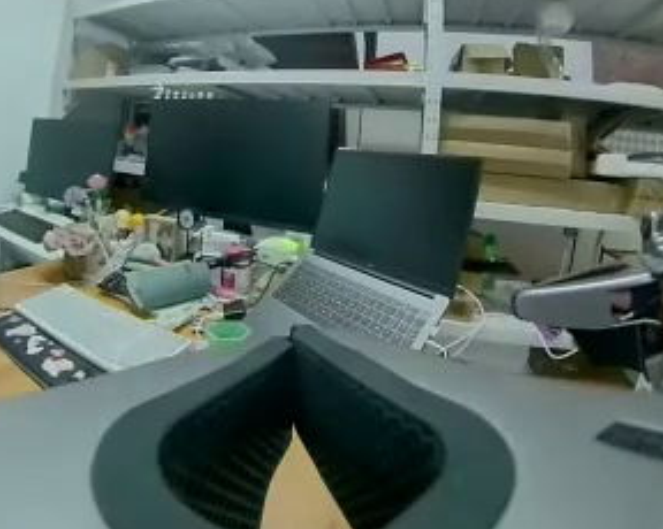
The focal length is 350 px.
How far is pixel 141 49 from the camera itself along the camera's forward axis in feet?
5.883

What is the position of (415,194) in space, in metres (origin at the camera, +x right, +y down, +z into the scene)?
(0.157, -0.125, 0.632)

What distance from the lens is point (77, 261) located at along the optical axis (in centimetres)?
77.6

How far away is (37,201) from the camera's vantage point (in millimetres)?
1288

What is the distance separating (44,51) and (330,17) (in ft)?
5.272

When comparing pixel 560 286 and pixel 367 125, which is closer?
pixel 560 286

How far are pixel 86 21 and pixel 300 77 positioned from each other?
1464 mm

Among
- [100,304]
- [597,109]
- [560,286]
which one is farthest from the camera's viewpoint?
[597,109]

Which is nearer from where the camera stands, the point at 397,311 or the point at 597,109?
the point at 397,311

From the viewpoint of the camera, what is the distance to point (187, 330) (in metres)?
0.709

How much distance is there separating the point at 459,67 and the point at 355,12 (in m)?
0.632

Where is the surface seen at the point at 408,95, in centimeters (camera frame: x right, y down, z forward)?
(32.3, -65.4, 125.6)

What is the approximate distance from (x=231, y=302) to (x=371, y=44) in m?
4.040

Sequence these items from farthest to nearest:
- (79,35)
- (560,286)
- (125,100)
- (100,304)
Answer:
(125,100) > (79,35) > (100,304) > (560,286)

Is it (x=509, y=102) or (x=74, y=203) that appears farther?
(x=509, y=102)

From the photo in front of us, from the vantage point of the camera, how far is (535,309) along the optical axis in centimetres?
23.0

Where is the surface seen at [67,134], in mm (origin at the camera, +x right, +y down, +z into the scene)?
(-1096, -484, 1123)

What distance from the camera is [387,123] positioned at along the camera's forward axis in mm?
2662

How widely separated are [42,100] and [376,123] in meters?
2.399

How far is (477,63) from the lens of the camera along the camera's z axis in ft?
3.459

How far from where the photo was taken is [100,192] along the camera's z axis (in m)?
0.910

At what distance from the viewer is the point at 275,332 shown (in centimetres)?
67.6

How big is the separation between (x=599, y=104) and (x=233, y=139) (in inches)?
54.78
